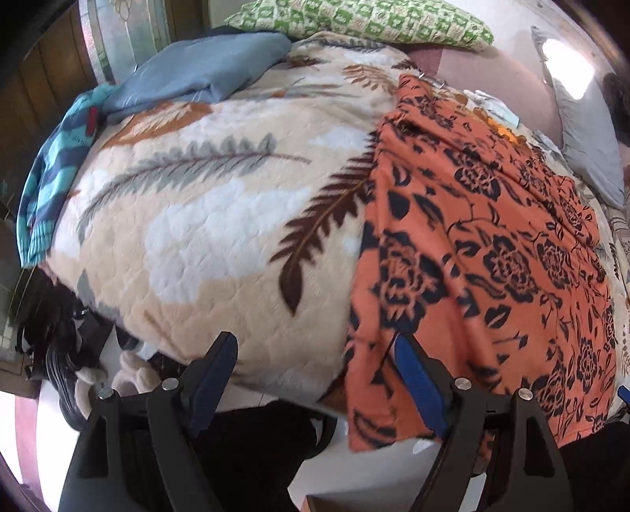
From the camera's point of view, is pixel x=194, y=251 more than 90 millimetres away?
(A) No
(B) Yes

B

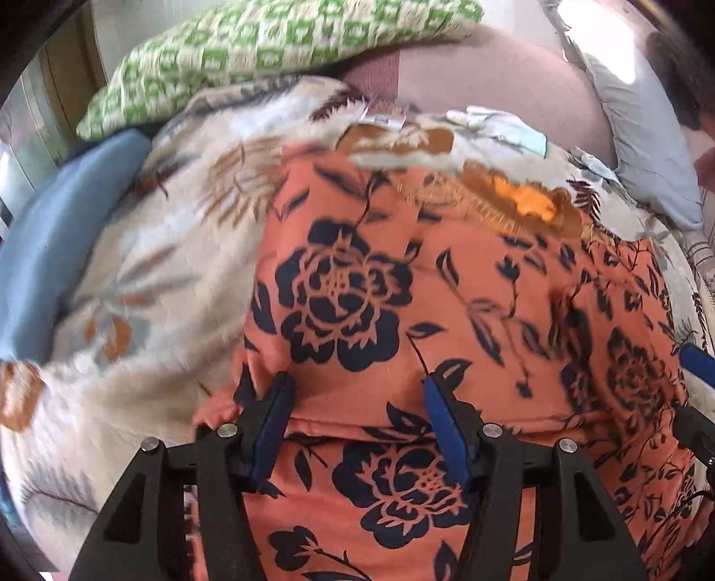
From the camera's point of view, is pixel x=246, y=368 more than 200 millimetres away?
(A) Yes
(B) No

B

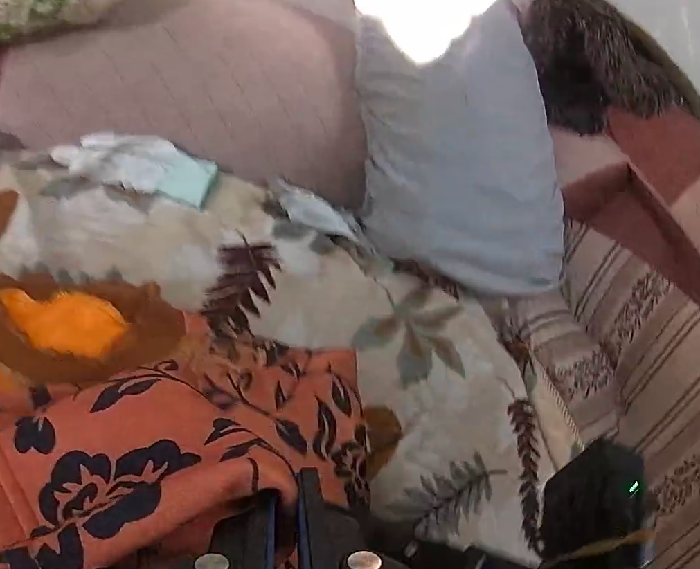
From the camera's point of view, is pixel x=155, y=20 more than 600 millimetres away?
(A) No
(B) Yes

A

